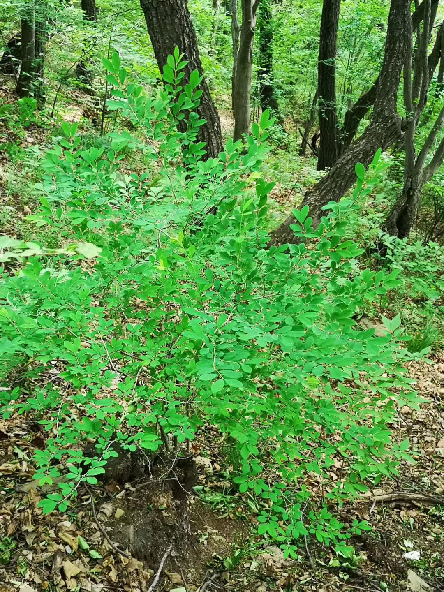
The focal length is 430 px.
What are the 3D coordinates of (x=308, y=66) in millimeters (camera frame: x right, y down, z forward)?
(2043, -5411, 10070)

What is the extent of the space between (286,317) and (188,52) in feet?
11.4

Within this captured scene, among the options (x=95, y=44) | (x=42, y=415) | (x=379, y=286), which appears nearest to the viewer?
(x=379, y=286)

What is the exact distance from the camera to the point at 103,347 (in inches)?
75.5

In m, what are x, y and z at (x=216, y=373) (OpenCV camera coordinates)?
(-0.02, 0.24, 1.35)

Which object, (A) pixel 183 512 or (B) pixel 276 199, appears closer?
(A) pixel 183 512

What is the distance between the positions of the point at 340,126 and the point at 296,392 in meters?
7.72

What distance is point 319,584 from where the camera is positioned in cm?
261

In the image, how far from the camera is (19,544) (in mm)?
2119

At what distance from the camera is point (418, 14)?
7.12 m

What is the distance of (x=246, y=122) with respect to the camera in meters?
5.80

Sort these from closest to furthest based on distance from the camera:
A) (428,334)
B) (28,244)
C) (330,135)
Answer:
(28,244) → (428,334) → (330,135)

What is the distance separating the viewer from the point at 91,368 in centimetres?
167

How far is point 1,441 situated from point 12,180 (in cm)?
348

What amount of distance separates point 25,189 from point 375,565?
16.1 ft

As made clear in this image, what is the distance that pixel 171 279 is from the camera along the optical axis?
1.77m

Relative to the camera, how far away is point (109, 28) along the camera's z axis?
7051 mm

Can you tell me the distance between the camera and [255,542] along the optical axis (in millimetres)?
2682

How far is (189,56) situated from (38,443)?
3569mm

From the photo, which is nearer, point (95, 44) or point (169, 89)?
point (169, 89)

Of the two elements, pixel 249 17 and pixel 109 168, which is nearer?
pixel 109 168

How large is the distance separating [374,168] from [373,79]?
9197mm

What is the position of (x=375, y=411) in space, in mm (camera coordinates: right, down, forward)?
(757, 572, 2107)
